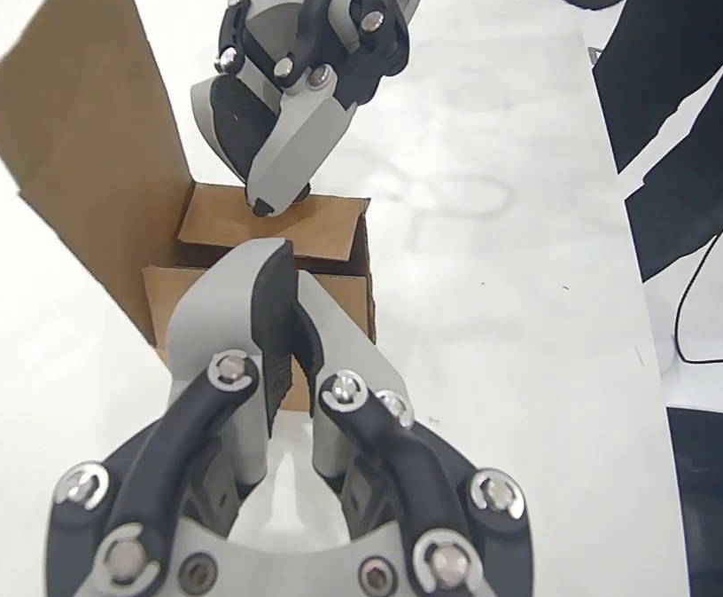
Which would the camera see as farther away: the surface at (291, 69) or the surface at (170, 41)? surface at (170, 41)
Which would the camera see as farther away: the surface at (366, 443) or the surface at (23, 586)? surface at (23, 586)
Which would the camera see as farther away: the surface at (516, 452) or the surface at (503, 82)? surface at (503, 82)
